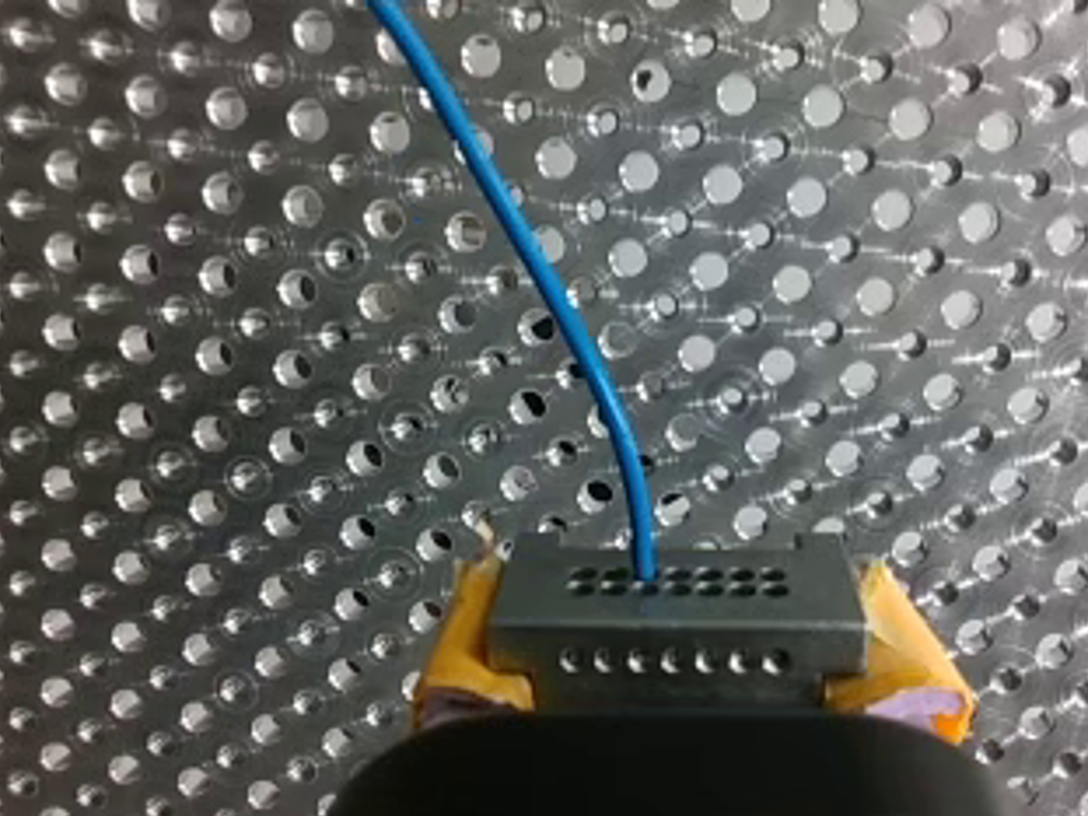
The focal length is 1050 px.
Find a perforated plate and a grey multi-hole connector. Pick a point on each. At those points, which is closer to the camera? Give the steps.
Perforated plate: pixel (970, 243), depth: about 24.7 cm
Grey multi-hole connector: pixel (725, 635), depth: about 11.3 cm
Compare the depths: 11.3 < 24.7
Answer: grey multi-hole connector
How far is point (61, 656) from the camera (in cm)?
28.9
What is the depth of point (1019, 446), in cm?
25.7
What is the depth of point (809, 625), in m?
0.113
